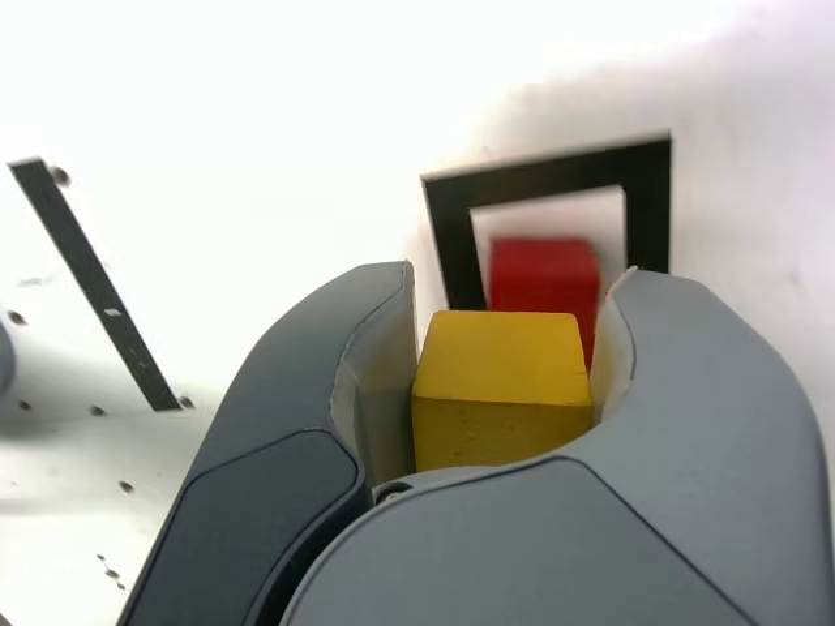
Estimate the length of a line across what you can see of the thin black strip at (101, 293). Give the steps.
Actual span ≈ 14.8 cm
Edges: (24, 162), (169, 409)
Apparent span = sqrt((169 - 24)^2 + (409 - 162)^2) = 286 px
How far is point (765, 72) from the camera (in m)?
0.176
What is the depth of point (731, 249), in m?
0.207
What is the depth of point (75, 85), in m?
0.213
